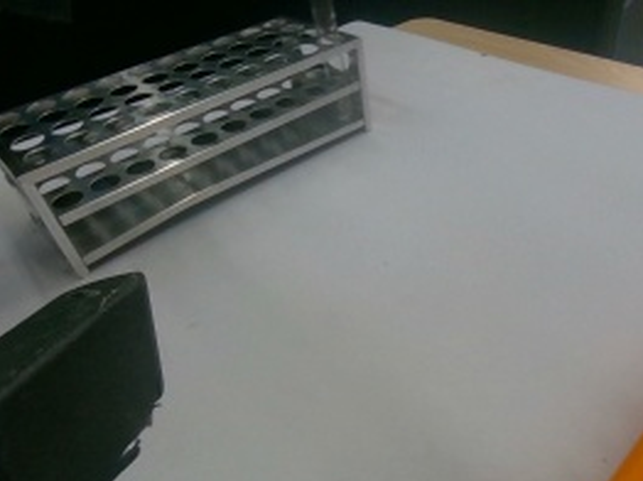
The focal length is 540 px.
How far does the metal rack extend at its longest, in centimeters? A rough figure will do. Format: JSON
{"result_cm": 24}
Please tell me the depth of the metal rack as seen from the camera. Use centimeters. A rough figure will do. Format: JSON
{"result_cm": 31}
